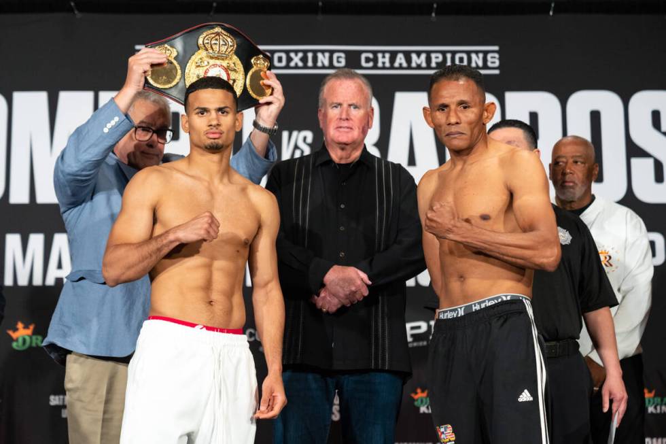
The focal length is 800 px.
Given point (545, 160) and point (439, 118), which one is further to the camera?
point (545, 160)

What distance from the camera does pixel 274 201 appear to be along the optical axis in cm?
284

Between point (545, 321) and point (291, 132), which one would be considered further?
point (291, 132)

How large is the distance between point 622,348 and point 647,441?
2.96 ft

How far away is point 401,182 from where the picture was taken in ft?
11.3

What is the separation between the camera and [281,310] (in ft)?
9.12

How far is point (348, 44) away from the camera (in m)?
4.79

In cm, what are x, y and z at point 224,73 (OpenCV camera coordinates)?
(-42, -57, 308)

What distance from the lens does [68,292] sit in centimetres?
316

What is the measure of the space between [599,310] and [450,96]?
49.1 inches

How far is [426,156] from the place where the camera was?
186 inches

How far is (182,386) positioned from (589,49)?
3.45 meters

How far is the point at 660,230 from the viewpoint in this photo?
4.66 meters

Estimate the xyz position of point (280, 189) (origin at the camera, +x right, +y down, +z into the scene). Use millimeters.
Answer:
(-225, -140, 3441)

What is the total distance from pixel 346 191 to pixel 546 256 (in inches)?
41.7

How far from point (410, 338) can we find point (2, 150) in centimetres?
260

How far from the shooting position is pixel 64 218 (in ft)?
10.7

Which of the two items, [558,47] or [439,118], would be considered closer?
[439,118]

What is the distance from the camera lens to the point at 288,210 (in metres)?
3.39

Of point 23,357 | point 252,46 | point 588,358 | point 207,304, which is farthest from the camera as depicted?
point 23,357

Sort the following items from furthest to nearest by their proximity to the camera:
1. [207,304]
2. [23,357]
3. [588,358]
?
[23,357], [588,358], [207,304]

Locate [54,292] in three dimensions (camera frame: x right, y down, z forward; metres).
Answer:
(-1.59, 0.40, 4.59)

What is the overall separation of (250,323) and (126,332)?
155 centimetres
